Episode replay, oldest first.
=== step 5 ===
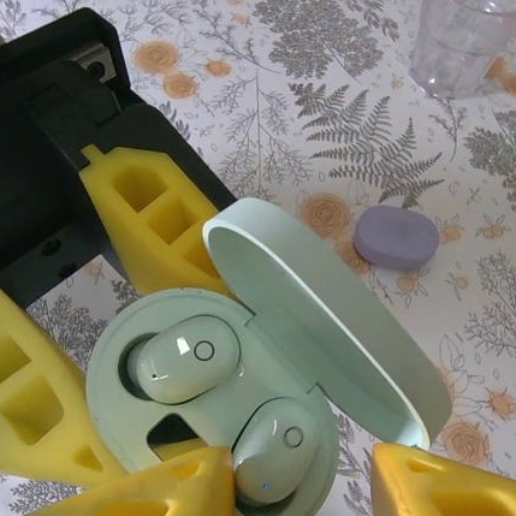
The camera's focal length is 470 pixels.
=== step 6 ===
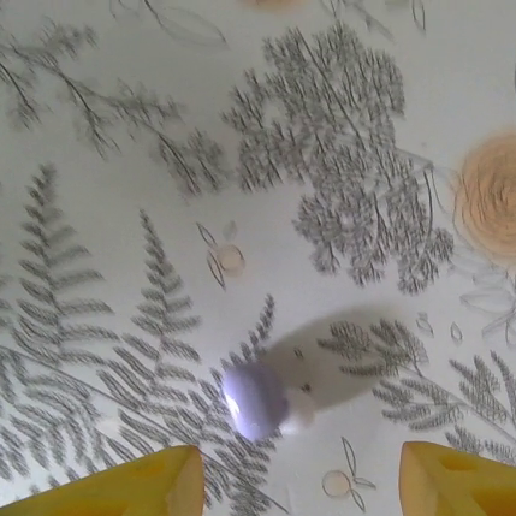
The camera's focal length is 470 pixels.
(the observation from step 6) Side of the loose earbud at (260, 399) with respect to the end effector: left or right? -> left
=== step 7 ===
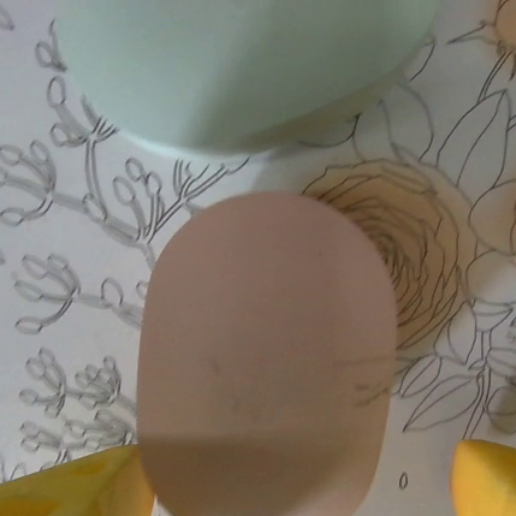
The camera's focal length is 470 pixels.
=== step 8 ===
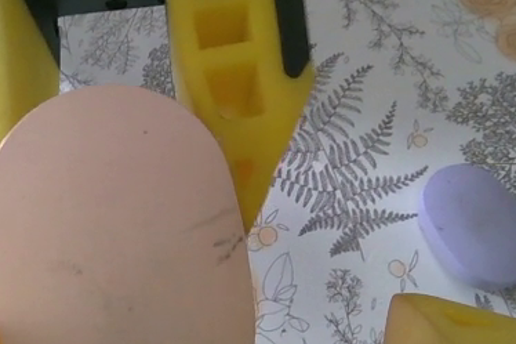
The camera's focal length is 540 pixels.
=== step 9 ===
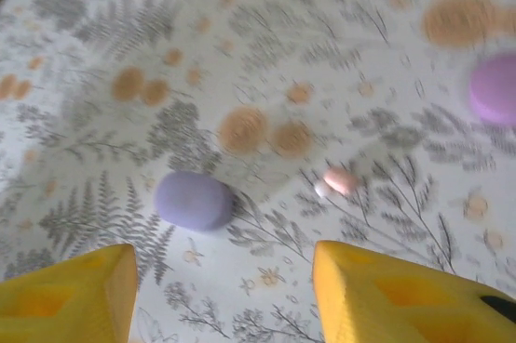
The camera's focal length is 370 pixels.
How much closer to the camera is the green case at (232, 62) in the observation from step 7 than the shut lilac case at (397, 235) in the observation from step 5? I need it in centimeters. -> 26.2
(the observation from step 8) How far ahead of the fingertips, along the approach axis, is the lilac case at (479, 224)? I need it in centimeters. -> 13.1
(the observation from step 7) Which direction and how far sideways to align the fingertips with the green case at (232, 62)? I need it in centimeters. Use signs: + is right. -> -1.0
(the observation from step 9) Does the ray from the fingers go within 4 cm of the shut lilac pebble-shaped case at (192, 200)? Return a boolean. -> false
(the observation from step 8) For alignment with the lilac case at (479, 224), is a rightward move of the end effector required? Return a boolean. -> true
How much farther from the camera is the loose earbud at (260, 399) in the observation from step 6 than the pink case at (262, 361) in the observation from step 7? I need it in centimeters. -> 6.5
